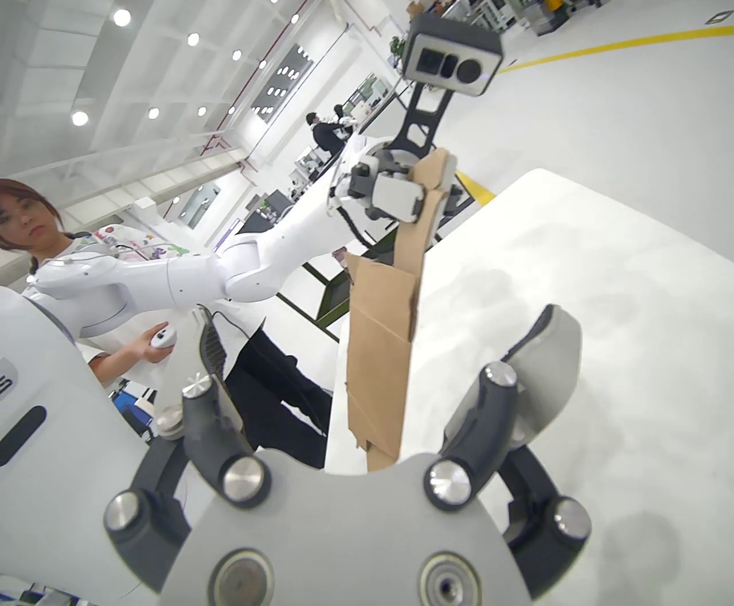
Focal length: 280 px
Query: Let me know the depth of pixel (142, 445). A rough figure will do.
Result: 39 cm
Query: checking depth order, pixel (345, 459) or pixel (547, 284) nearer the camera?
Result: pixel (547, 284)
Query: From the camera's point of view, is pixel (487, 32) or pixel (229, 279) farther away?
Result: pixel (229, 279)
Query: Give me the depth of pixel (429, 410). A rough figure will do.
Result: 39 cm
